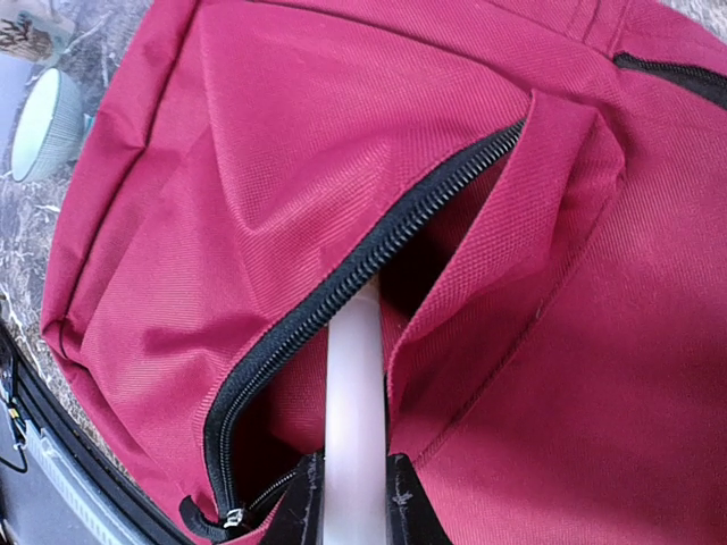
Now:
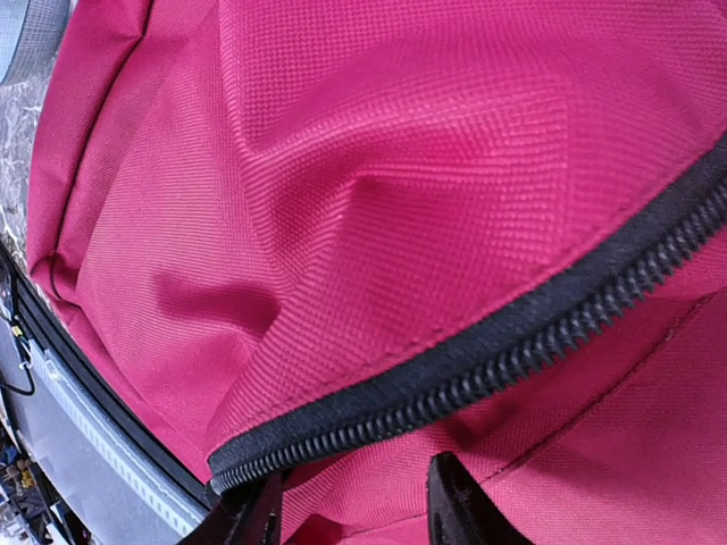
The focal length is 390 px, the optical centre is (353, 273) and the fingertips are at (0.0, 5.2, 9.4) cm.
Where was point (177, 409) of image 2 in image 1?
[160, 443]
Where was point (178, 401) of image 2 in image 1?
[161, 435]
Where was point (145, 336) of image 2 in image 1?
[137, 376]
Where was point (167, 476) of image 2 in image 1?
[153, 544]
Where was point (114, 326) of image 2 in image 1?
[111, 374]
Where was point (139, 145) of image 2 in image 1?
[146, 231]
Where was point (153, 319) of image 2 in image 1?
[145, 362]
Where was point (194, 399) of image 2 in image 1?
[173, 428]
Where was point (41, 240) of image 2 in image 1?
[55, 304]
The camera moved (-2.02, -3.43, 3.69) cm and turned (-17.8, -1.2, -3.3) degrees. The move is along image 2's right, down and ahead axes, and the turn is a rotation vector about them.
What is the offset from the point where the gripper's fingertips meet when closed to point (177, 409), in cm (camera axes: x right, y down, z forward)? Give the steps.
Same point in image 1: (160, 443)
Lens distortion: too large to triangulate
Depth: about 14.1 cm
Right of the camera: about -7.1 cm
Down from the camera: about 5.5 cm
Offset = (right, down, depth) - fingertips = (-7.1, 5.5, 14.1) - (0.0, 5.2, 9.4) = (-7.1, 0.3, 4.7) cm
Is that point where the fingertips would close? no
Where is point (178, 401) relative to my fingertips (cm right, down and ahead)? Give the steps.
Same point in image 1: (161, 435)
Lens distortion: too large to triangulate
Depth: about 13.6 cm
Right of the camera: about -6.8 cm
Down from the camera: about 5.0 cm
Offset = (right, down, depth) - fingertips = (-6.8, 5.0, 13.6) - (0.0, 5.2, 9.4) = (-6.8, -0.2, 4.2) cm
Is that point where the fingertips would close? no
